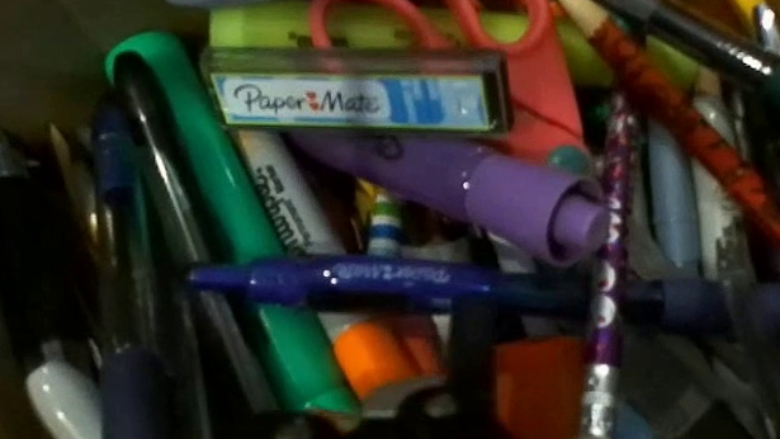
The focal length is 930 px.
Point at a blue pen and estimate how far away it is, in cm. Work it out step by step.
Position in the image: (675, 222)
Opposite edges: (664, 127), (680, 268)
Size in pixels = sqrt((680 - 664)^2 + (268 - 127)^2) = 142 px
Real size: about 3.2 cm
Distance = focal length * real size / size in pixels = 930 * 3.2 / 142 = 21.0 cm
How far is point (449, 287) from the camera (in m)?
0.182
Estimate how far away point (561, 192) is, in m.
0.175
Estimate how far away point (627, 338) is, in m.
0.205
